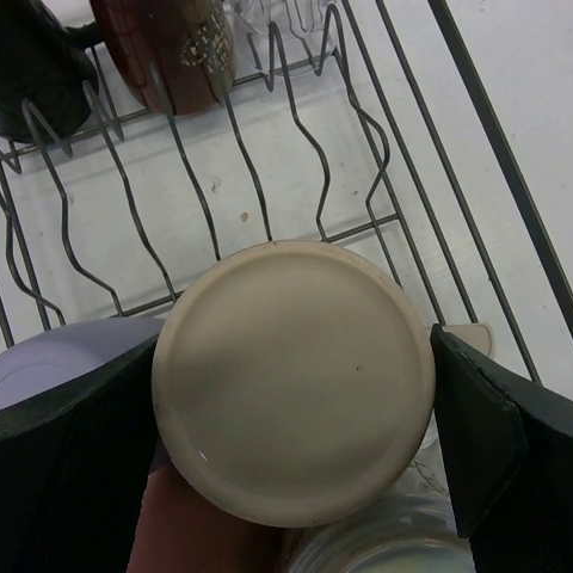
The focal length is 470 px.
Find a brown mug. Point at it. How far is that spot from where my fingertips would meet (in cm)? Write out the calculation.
Where the fingertips would meet: pixel (301, 367), depth: about 14.8 cm
Brown mug: pixel (180, 36), depth: about 21.6 cm
Ahead = object depth - fingertip depth = 21.6 - 14.8 = 6.8 cm
Right of the fingertips: about -6.0 cm
Down from the fingertips: about -14.3 cm
Total distance = sqrt(ahead^2 + right^2 + down^2) = sqrt(6.8^2 + (-6.0)^2 + (-14.3)^2) = 16.9 cm
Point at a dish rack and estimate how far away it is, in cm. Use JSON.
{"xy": [384, 223], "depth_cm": 29.0}
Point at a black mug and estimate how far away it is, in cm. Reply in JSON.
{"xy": [5, 53], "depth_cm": 20.7}
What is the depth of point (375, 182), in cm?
29.3
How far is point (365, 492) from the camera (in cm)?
11.4
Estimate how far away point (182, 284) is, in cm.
28.0
